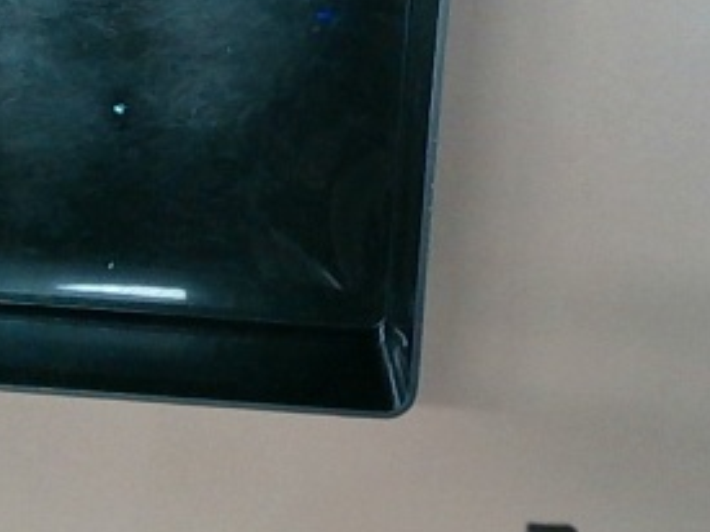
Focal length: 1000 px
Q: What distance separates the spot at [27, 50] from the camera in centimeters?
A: 51.6 cm.
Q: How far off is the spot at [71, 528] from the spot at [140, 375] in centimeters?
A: 16.6 cm.
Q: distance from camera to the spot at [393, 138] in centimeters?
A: 52.6 cm.
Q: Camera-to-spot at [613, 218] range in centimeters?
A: 54.1 cm.
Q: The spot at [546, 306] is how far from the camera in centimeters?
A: 55.3 cm.
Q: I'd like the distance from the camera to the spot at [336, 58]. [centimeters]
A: 51.7 cm.
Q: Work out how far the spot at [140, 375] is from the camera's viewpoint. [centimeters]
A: 46.9 cm.
